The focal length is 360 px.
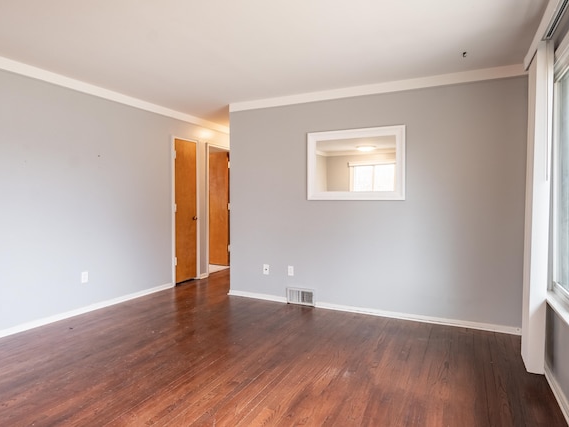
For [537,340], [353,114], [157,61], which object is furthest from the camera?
[353,114]

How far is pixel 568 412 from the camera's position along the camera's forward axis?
2023 millimetres

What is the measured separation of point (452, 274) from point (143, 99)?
158 inches

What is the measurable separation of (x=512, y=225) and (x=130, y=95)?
4.29 meters

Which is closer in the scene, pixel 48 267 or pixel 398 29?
pixel 398 29

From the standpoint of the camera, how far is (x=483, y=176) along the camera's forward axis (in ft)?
11.3

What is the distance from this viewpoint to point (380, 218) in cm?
386

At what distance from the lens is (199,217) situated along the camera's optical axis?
5.61 meters

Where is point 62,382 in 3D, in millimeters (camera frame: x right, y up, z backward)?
(-1489, -1133, -2425)

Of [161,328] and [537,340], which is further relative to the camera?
[161,328]

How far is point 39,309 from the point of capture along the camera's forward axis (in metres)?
3.48

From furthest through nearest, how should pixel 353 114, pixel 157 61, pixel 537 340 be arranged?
pixel 353 114
pixel 157 61
pixel 537 340

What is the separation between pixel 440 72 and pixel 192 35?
91.3 inches

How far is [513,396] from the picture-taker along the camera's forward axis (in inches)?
89.1

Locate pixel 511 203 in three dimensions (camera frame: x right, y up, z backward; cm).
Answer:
(208, 9, -334)

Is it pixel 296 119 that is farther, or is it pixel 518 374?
pixel 296 119

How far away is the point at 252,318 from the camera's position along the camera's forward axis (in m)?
3.77

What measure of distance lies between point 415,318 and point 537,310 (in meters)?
1.34

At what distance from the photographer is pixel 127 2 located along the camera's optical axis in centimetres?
226

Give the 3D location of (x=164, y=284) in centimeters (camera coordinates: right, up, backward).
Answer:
(-166, -98, -500)

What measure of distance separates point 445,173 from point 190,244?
3622 millimetres

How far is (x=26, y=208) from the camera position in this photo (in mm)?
3359

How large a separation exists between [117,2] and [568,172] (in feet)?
10.0
